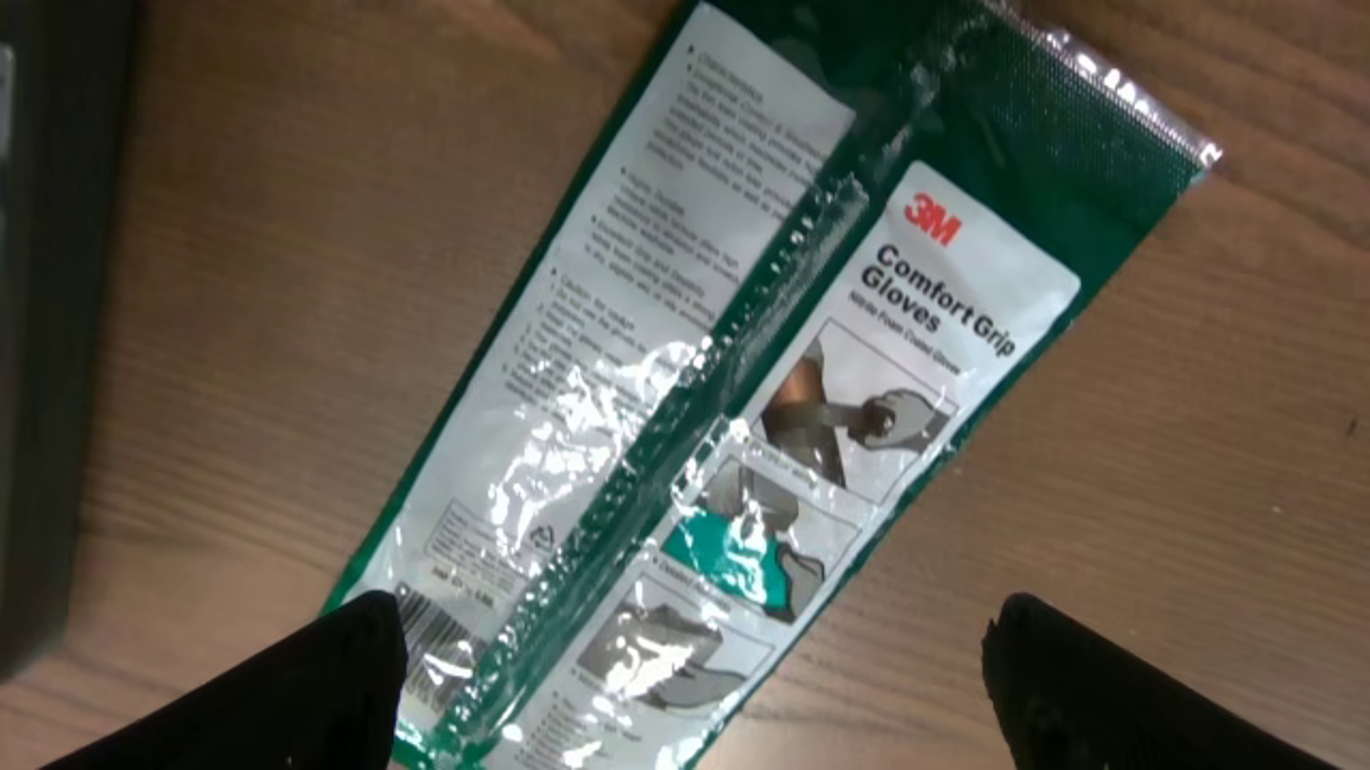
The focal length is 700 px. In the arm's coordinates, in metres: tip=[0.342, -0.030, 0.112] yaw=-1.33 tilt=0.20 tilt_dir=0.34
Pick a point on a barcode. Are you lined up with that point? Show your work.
Barcode: at (444, 649)
Where the gripper would land: (695, 413)
Error right in the picture ~ -0.079 m
Error up in the picture ~ -0.084 m
Picture right, in the arm's axes = (cos(yaw), sin(yaw)) = (cos(-1.33), sin(-1.33)) = (0.238, -0.971)
Picture up, in the arm's axes = (-sin(yaw), cos(yaw)) = (0.971, 0.238)
Move = error right * picture right + error up * picture up = -0.079 * (0.238, -0.971) + (-0.084) * (0.971, 0.238) = (-0.100, 0.057) m
New position = tip + move = (0.342, -0.030) + (-0.100, 0.057) = (0.242, 0.027) m
Length of the move = sqrt((-0.100)**2 + 0.057**2) = 0.115 m
Lined up (within 0.02 m)? 0.115 >= 0.02, so no
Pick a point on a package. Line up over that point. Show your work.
Package: at (883, 174)
Where the gripper would land: (695, 413)
Error right in the picture ~ 0.048 m
Error up in the picture ~ 0.065 m
Picture right, in the arm's axes = (cos(yaw), sin(yaw)) = (cos(-1.33), sin(-1.33)) = (0.238, -0.971)
Picture up, in the arm's axes = (-sin(yaw), cos(yaw)) = (0.971, 0.238)
Move = error right * picture right + error up * picture up = 0.048 * (0.238, -0.971) + 0.065 * (0.971, 0.238) = (0.075, -0.031) m
New position = tip + move = (0.342, -0.030) + (0.075, -0.031) = (0.417, -0.061) m
Length of the move = sqrt(0.075**2 + (-0.031)**2) = 0.081 m
Lined up to begin with (within 0.02 m)? 0.081 >= 0.02, so no
